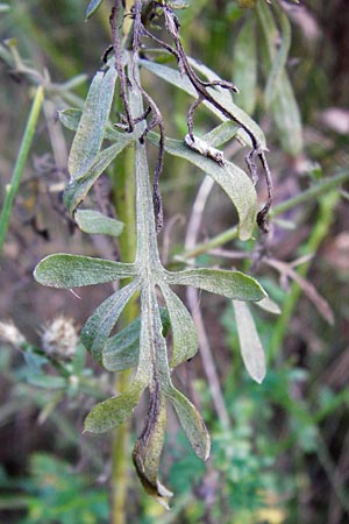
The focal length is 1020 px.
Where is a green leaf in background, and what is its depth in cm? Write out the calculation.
Position in the image: (92, 122)
Edge pixels: (75, 177), (111, 65)
Apparent span = √((111 − 75)² + (177 − 65)²) = 118 px
True span ≈ 2.7 cm
Depth = focal length × true span / apparent span = 1020 × 2.7 / 118 = 23.3 cm
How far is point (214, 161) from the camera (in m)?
0.235
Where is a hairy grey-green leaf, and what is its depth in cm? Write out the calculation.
Position in the image: (191, 91)
Edge pixels: (141, 59), (264, 137)
Apparent span = √((264 − 141)² + (137 − 59)²) = 146 px
True span ≈ 3.7 cm
Depth = focal length × true span / apparent span = 1020 × 3.7 / 146 = 25.8 cm
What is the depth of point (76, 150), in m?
0.234
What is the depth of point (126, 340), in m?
0.245
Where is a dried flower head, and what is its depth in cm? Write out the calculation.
Position in the image: (59, 338)
Edge pixels: (59, 317), (61, 359)
Apparent span = √((61 − 59)² + (359 − 317)²) = 42 px
True span ≈ 1.3 cm
Depth = focal length × true span / apparent span = 1020 × 1.3 / 42 = 31.6 cm
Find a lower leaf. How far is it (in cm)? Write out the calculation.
Position in the image: (152, 448)
Edge pixels: (152, 496), (156, 382)
Apparent span = √((156 − 152)² + (496 − 382)²) = 114 px
True span ≈ 2.6 cm
Depth = focal length × true span / apparent span = 1020 × 2.6 / 114 = 23.3 cm
